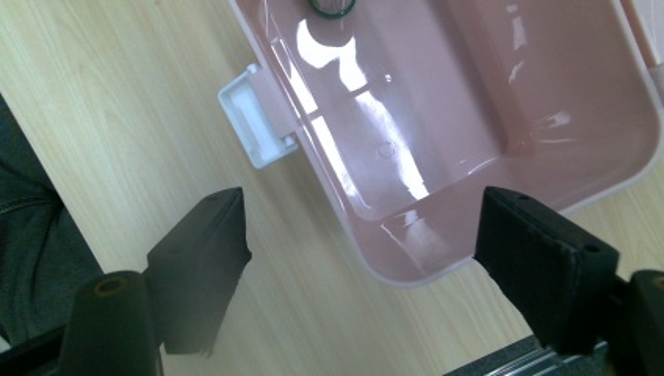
For this image, determine the depth of the spot at pixel (428, 196). Tell me briefly. Answer: Roughly 287mm from the viewpoint.
What's the distance from my viewpoint to the latch at pixel (256, 118)? Tell me briefly. Answer: Roughly 178mm from the viewpoint.
Is the spot at pixel (18, 259) nearer to the camera than the spot at pixel (426, 354), or the other way round? Answer in a sentence. Answer: Pretty sure it's the spot at pixel (426, 354).
The trouser leg at pixel (27, 259) and the latch at pixel (256, 118): distance? Tell me briefly. Answer: Around 365mm, point to point.
Nearer to camera: the trouser leg at pixel (27, 259), or the spot at pixel (539, 126)? Answer in a sentence. Answer: The spot at pixel (539, 126) is nearer.
